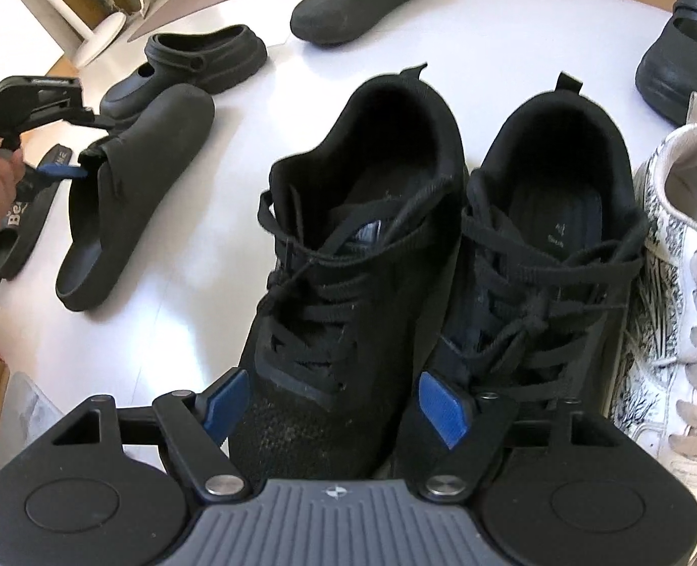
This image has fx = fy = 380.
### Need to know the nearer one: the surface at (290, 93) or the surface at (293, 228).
The surface at (293, 228), by the look of it.

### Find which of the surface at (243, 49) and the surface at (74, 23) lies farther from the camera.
The surface at (74, 23) is farther.

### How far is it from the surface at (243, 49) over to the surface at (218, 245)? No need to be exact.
I get 28 cm.

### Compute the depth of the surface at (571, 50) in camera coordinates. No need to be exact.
Close to 32 cm.

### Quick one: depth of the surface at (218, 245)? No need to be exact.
Maybe 32 cm.

